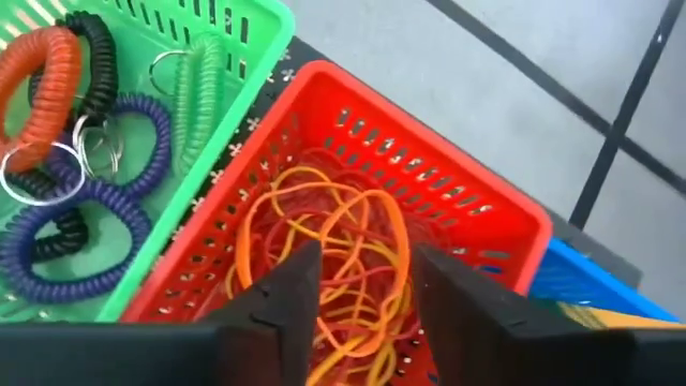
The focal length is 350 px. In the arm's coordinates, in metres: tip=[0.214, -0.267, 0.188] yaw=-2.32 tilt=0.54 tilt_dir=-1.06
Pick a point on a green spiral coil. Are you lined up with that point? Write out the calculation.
Green spiral coil: pixel (200, 70)
Spot straight below the gripper: (344, 252)
Gap right in the image ≈ -0.064 m
Gap up in the image ≈ 0.077 m
Image right, in the arm's axes = (cos(yaw), sin(yaw)) = (cos(-2.32), sin(-2.32)) = (-0.681, -0.732)
Image up, in the arm's axes = (-sin(yaw), cos(yaw)) = (0.732, -0.681)
Move = gap right × image right + gap up × image up = -0.064 × (-0.681, -0.732) + 0.077 × (0.732, -0.681) = (0.100, -0.006) m
Target = tip + move = (0.214, -0.267) + (0.100, -0.006) = (0.314, -0.273) m
Distance to move = √(0.100² + (-0.006)²) = 0.100 m
Lined up (within 0.02 m)? 0.100 ≥ 0.02, so no
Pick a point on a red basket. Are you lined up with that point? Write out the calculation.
Red basket: pixel (329, 113)
Spot straight below the gripper: (344, 252)
Gap right in the image ≈ -0.011 m
Gap up in the image ≈ 0.056 m
Image right, in the arm's axes = (cos(yaw), sin(yaw)) = (cos(-2.32), sin(-2.32)) = (-0.681, -0.732)
Image up, in the arm's axes = (-sin(yaw), cos(yaw)) = (0.732, -0.681)
Move = gap right × image right + gap up × image up = -0.011 × (-0.681, -0.732) + 0.056 × (0.732, -0.681) = (0.048, -0.030) m
Target = tip + move = (0.214, -0.267) + (0.048, -0.030) = (0.262, -0.297) m
Distance to move = √(0.048² + (-0.030)²) = 0.057 m
Lined up (within 0.02 m)? 0.057 ≥ 0.02, so no
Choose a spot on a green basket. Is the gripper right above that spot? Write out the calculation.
Green basket: pixel (153, 26)
Spot straight below the gripper: (344, 252)
Gap right in the image ≈ -0.088 m
Gap up in the image ≈ 0.101 m
Image right, in the arm's axes = (cos(yaw), sin(yaw)) = (cos(-2.32), sin(-2.32)) = (-0.681, -0.732)
Image up, in the arm's axes = (-sin(yaw), cos(yaw)) = (0.732, -0.681)
Move = gap right × image right + gap up × image up = -0.088 × (-0.681, -0.732) + 0.101 × (0.732, -0.681) = (0.134, -0.004) m
Target = tip + move = (0.214, -0.267) + (0.134, -0.004) = (0.348, -0.271) m
Distance to move = √(0.134² + (-0.004)²) = 0.134 m
Lined up (within 0.02 m)? 0.134 ≥ 0.02, so no
